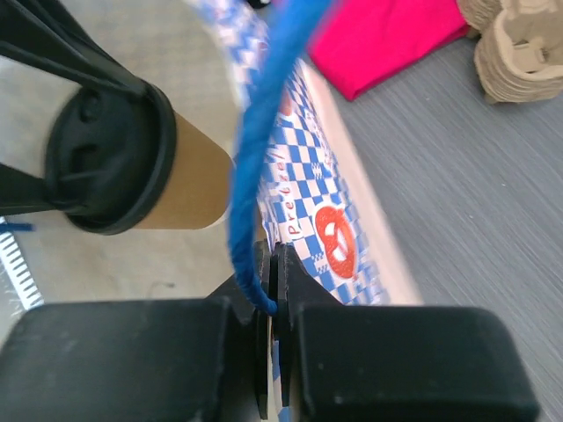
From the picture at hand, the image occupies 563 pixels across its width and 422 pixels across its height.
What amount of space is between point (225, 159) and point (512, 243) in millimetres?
394

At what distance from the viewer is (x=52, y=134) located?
18.9cm

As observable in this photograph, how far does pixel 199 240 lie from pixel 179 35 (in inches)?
11.28

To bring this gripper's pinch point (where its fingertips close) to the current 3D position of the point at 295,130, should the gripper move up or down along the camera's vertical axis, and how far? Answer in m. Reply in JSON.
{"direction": "up", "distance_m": 0.058}

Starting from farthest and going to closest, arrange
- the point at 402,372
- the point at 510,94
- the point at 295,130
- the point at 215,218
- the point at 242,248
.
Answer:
the point at 510,94, the point at 215,218, the point at 295,130, the point at 242,248, the point at 402,372

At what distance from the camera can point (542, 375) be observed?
40.0 cm

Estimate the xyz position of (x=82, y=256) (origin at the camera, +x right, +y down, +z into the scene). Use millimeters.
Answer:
(-266, 61, 453)

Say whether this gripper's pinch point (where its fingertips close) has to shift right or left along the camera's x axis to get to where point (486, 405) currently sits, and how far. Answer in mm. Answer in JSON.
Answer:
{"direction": "right", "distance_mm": 20}

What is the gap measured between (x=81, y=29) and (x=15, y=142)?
0.430 meters

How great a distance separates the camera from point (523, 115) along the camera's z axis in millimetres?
473

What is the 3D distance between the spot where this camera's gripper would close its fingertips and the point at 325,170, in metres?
0.062

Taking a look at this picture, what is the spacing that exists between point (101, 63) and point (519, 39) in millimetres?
499

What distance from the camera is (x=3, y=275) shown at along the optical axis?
1.478 feet

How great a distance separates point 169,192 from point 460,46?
0.511 meters

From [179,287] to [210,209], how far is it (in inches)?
9.87

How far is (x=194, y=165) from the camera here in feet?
0.637

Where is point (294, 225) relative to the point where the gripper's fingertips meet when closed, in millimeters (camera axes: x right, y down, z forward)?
(8, -12, 0)

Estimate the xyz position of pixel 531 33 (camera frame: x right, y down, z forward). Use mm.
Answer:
(314, -223, 431)

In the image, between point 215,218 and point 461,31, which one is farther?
point 461,31

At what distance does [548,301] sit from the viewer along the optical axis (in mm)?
418

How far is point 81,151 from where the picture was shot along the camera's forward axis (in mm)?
175

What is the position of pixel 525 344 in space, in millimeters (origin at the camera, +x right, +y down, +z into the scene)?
(291, 160, 408)

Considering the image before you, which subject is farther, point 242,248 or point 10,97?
point 10,97

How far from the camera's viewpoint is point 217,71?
0.468 m

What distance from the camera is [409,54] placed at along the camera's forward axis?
0.477 m

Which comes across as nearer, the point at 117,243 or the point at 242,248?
the point at 242,248

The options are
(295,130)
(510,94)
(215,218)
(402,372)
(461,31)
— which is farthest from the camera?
(461,31)
